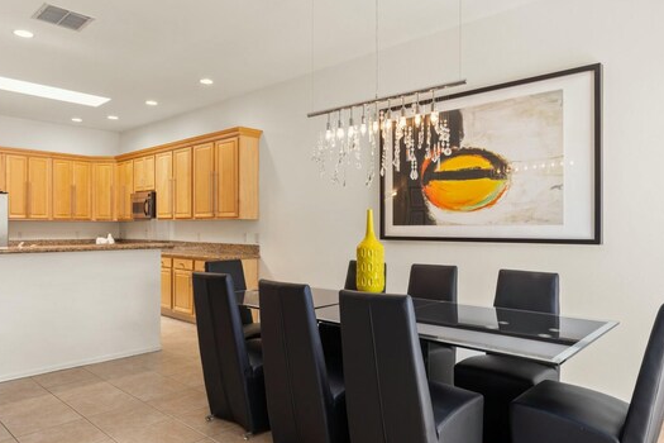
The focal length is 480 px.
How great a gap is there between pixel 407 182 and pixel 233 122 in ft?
9.25

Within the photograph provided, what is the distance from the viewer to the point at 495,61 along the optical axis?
3.95 m

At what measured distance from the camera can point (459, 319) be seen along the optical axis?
262 centimetres

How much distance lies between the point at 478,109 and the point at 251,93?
3040 millimetres

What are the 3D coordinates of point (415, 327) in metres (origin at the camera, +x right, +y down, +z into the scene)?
(0.33, 0.42, 1.93)

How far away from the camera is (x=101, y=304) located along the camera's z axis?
14.6 feet

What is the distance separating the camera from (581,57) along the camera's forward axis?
140 inches

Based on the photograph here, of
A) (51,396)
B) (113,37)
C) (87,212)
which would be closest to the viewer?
(51,396)

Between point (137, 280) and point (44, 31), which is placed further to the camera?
point (137, 280)

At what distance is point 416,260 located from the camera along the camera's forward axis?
4.41 meters

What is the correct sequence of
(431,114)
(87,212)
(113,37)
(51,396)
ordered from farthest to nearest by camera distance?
(87,212), (113,37), (51,396), (431,114)

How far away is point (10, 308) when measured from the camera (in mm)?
3877

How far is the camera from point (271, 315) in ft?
8.31

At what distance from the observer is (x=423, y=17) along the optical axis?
3.94 meters

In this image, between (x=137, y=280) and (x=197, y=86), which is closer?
(x=137, y=280)

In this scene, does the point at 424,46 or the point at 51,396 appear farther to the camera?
the point at 424,46

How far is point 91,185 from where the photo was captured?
7.75 metres

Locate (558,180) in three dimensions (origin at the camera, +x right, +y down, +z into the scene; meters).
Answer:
(1.65, -0.30, 3.61)

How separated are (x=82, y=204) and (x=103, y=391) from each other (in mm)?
4945

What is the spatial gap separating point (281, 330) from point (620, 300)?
2421 millimetres

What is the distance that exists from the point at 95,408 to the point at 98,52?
10.6ft

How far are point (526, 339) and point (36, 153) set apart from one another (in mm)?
7435

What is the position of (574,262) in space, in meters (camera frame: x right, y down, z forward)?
(1.75, 0.30, 3.58)
